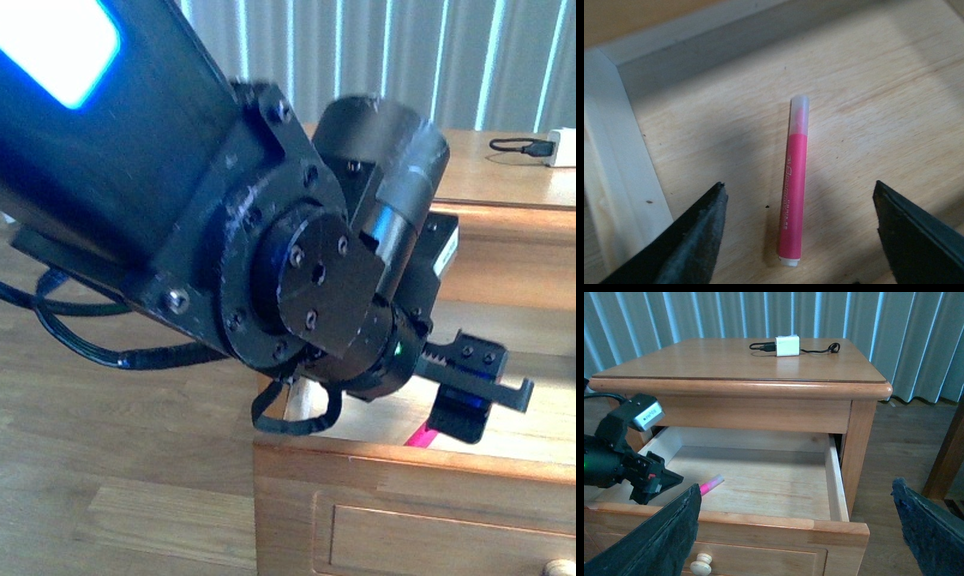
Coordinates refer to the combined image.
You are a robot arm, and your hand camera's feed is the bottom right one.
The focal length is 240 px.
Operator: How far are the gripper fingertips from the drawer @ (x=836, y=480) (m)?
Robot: 0.269 m
